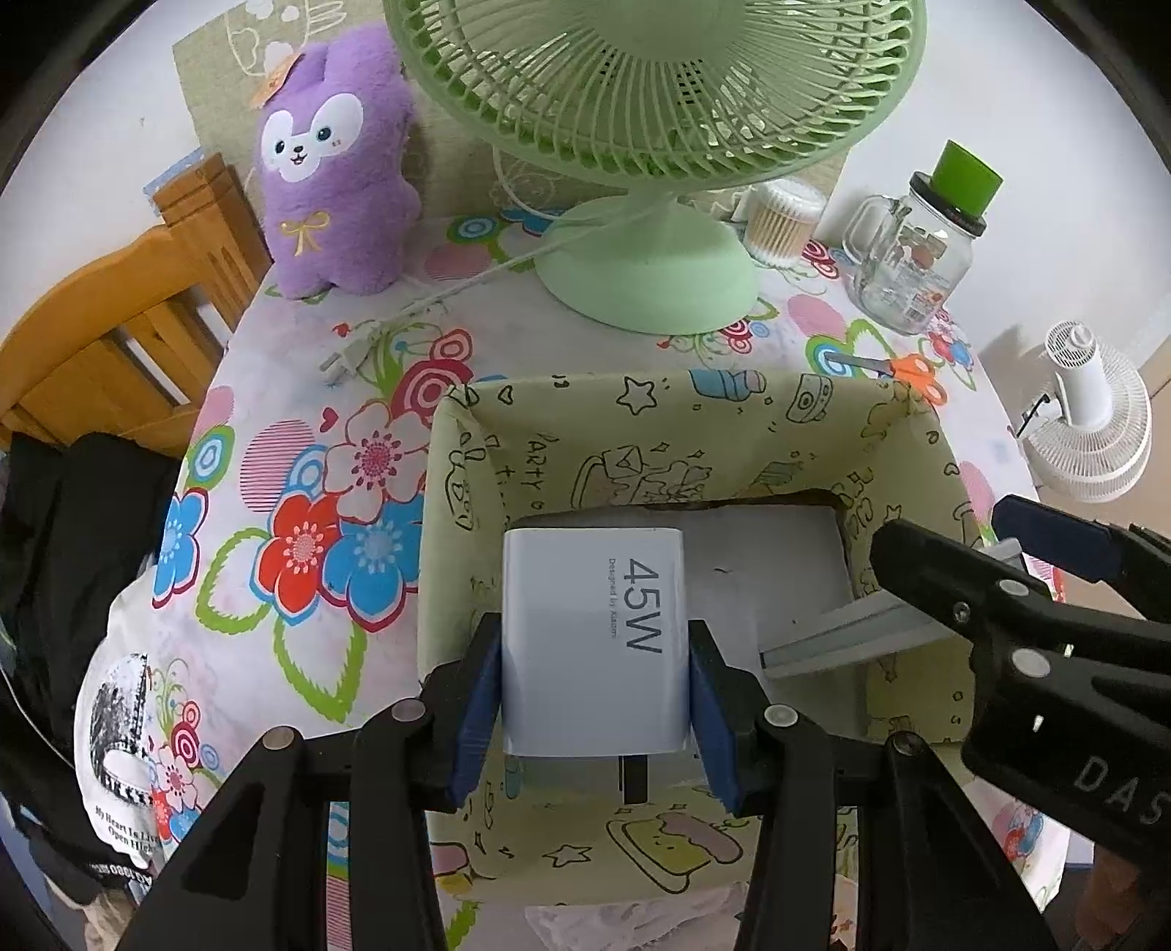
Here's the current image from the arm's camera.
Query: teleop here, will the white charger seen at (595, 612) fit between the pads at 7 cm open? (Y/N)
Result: Y
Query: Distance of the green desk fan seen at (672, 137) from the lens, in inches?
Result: It's roughly 5.2 in from the lens.
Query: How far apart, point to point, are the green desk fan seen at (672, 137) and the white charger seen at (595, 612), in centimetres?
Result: They're about 18.1 cm apart.
